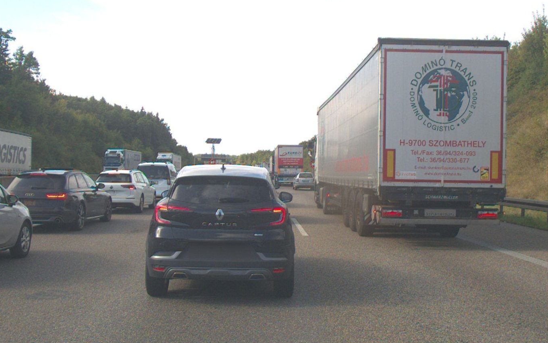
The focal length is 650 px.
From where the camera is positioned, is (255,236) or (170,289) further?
(170,289)

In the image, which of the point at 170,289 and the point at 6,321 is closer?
the point at 6,321

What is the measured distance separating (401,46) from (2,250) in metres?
7.97

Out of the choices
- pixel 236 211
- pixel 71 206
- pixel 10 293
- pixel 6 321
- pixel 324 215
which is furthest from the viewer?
pixel 324 215

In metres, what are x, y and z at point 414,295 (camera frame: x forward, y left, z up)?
(8.18, -1.77, -1.48)

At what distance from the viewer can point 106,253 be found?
11619 millimetres

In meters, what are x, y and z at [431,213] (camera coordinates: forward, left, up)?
(12.93, -3.14, -0.80)

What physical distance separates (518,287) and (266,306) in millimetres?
3672

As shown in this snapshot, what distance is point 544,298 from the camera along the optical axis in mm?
7964

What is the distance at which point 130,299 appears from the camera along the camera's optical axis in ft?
24.8

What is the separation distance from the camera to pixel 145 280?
8957mm

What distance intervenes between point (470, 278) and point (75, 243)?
7906mm

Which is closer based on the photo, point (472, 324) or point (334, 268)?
point (472, 324)

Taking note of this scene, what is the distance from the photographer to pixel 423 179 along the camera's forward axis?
1268 cm

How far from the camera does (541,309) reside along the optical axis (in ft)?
24.1

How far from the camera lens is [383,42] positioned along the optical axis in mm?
12698

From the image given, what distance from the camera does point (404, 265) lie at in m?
10.7

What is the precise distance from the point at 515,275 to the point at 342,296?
331 cm

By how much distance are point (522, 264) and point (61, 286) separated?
7421 mm

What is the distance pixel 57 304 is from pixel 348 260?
5432 millimetres

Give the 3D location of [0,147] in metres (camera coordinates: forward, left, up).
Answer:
(47.10, 19.82, 1.67)

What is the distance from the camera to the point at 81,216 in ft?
52.2

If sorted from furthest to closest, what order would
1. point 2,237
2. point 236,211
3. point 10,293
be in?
1. point 2,237
2. point 10,293
3. point 236,211
